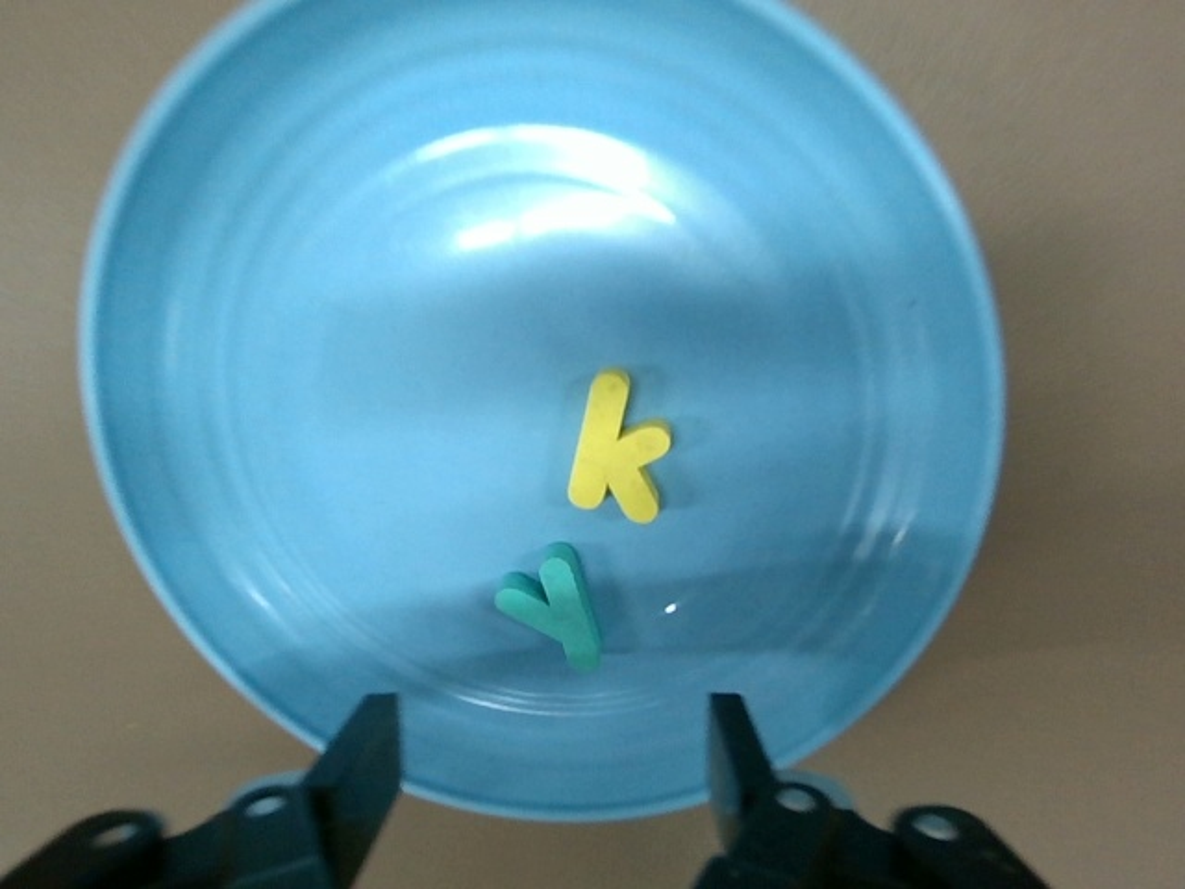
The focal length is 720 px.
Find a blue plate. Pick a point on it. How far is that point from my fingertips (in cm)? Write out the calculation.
Where the fingertips would meet: at (553, 723), depth ≈ 16.4 cm
Blue plate: at (224, 334), depth ≈ 16.6 cm
Forward = object depth - fingertip depth = 16.6 - 16.4 = 0.2 cm
Right of the fingertips ≈ -7.7 cm
Down from the fingertips ≈ -9.0 cm
Straight-line distance = √(forward² + right² + down²) = √(0.2² + (-7.7)² + (-9.0)²) = 11.8 cm
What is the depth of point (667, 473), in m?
0.171
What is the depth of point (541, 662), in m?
0.190
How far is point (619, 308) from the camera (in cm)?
16.0
